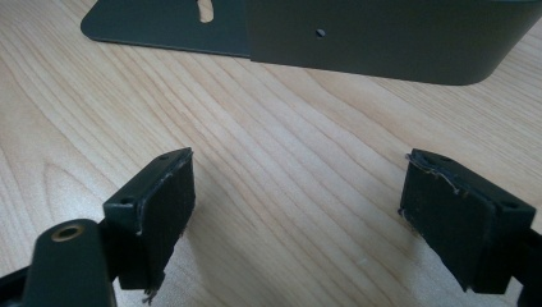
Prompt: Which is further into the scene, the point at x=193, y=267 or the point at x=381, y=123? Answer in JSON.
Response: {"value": "point at x=381, y=123"}

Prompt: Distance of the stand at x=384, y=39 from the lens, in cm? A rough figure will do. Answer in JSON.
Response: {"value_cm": 12}

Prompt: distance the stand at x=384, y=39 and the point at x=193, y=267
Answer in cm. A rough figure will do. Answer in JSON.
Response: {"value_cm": 12}

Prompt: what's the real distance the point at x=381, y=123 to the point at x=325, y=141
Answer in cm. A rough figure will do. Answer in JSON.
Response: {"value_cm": 3}

